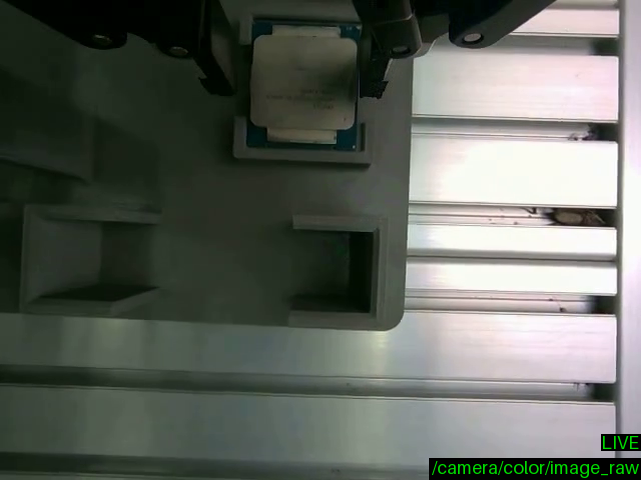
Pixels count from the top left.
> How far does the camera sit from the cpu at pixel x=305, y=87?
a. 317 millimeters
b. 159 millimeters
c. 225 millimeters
b. 159 millimeters
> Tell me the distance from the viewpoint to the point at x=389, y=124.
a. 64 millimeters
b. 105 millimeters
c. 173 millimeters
c. 173 millimeters
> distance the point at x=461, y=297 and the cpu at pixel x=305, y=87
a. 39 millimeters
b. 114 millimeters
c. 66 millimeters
b. 114 millimeters
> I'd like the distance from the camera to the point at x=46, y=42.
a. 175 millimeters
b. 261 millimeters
a. 175 millimeters
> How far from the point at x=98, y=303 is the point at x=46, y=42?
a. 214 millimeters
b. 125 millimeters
b. 125 millimeters
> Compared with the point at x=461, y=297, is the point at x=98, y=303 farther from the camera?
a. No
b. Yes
a. No
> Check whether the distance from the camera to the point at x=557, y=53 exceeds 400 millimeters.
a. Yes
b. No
b. No
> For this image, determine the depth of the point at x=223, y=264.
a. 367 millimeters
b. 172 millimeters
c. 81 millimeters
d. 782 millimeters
b. 172 millimeters
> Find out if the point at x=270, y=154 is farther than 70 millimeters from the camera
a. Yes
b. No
a. Yes
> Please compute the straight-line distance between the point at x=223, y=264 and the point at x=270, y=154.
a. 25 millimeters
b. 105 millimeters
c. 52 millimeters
c. 52 millimeters
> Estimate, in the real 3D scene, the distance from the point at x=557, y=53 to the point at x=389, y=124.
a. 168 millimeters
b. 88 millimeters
b. 88 millimeters
